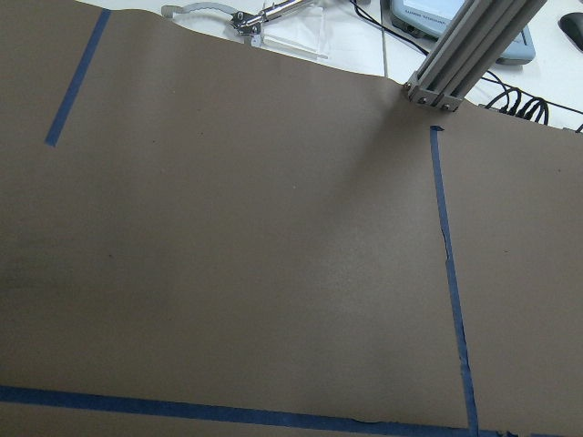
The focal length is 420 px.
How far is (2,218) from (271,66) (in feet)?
1.043

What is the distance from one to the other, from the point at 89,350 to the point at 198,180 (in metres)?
0.172

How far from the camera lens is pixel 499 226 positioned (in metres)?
0.477

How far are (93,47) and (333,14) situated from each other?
1.478 feet

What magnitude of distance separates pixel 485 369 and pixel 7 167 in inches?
18.08

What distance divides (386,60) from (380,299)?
48.3 cm

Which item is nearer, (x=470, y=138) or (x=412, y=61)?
(x=470, y=138)

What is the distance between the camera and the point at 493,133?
0.548 m

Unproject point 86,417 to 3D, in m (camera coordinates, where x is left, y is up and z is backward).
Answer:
(0.143, -0.136, -0.292)

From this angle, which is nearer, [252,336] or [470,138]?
[252,336]

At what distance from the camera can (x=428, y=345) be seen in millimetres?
387

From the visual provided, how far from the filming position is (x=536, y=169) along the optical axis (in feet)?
1.770

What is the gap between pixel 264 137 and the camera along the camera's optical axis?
1.465ft

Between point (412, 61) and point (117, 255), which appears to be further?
point (412, 61)

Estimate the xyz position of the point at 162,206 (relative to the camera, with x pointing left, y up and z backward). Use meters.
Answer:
(0.116, 0.013, -0.380)

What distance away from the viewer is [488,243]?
18.19 inches

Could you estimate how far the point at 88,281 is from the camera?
0.334 metres

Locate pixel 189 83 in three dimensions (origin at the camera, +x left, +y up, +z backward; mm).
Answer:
(109, 147, -453)

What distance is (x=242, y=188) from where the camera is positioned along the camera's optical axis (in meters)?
0.411

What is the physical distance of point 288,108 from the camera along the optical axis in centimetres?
47.4

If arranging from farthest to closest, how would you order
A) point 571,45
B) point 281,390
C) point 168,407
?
point 571,45 > point 281,390 > point 168,407

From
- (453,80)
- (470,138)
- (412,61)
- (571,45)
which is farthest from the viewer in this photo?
(571,45)

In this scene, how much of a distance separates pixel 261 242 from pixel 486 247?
24.8 centimetres
